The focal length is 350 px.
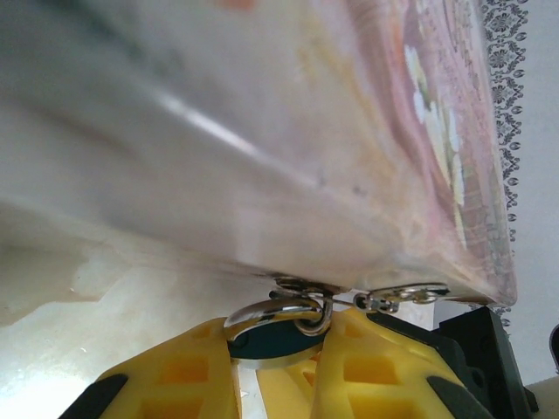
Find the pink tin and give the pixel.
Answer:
(349,131)

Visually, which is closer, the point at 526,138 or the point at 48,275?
the point at 48,275

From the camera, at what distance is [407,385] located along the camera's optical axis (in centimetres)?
6.0

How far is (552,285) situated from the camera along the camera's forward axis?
54.0 cm

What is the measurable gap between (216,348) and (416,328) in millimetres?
84

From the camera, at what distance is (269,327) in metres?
0.079

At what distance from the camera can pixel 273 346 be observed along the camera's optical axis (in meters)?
0.074

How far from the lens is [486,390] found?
0.124 meters

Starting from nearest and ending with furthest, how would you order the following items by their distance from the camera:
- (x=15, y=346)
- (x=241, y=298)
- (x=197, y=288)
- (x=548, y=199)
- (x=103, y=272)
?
(x=15, y=346) → (x=103, y=272) → (x=197, y=288) → (x=241, y=298) → (x=548, y=199)

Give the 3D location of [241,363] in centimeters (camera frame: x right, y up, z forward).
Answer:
(-0.7, -3.1, 7.1)

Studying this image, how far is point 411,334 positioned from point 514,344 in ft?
1.963

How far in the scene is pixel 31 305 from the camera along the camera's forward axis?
10.6cm

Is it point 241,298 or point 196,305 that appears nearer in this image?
point 196,305

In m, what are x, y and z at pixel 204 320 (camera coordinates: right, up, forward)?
(-0.033, -0.052, 0.164)

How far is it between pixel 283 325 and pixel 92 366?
0.084 m

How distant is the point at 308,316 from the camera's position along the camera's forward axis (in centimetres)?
8.0

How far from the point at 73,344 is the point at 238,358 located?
77 millimetres

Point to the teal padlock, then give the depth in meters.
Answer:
(263, 343), 0.075 meters

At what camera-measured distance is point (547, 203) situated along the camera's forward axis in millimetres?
544
